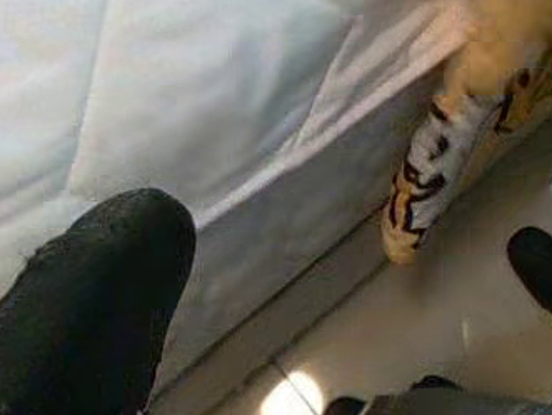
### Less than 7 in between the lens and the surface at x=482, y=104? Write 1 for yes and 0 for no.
0

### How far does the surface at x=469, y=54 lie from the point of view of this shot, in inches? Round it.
14 in, roughly.

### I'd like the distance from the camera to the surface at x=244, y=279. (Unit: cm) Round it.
About 45 cm.

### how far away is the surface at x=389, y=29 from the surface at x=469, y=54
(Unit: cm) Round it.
Just about 5 cm.

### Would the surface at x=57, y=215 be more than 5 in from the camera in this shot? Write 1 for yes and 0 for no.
1

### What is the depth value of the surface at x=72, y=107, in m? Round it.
0.29 m or so.

